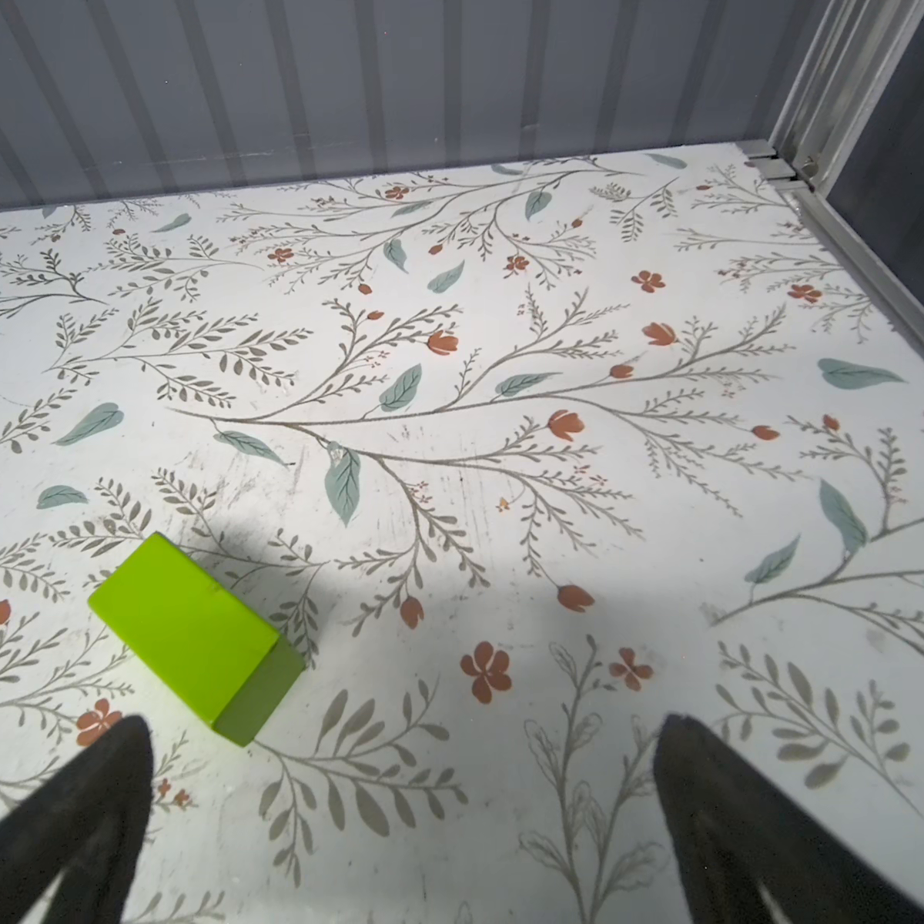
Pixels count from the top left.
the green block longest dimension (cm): 7
